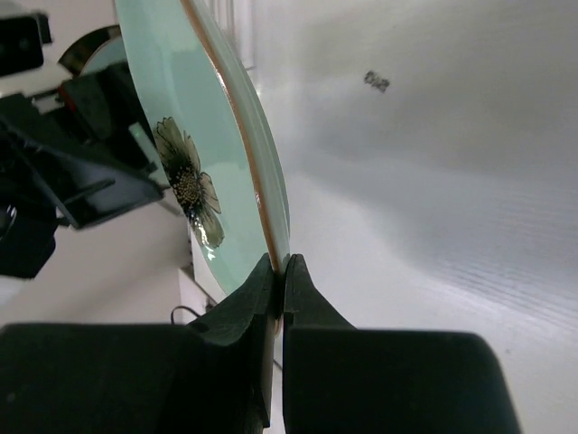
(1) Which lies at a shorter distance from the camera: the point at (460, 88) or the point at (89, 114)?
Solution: point at (460, 88)
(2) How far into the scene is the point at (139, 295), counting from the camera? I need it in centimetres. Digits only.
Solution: 86.4
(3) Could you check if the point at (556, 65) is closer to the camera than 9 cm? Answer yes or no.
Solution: No.
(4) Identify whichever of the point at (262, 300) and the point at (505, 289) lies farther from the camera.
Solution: point at (505, 289)
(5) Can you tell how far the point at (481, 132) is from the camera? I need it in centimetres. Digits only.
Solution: 23.4
